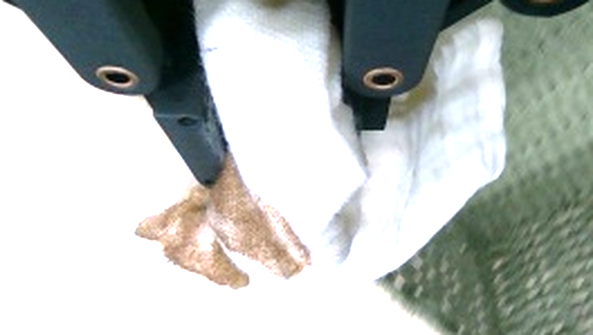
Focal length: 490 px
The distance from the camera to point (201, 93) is 8.3 cm.
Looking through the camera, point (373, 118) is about 9.0 cm away.
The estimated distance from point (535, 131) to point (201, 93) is 27.2 cm.
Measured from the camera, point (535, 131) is 29.8 cm away.
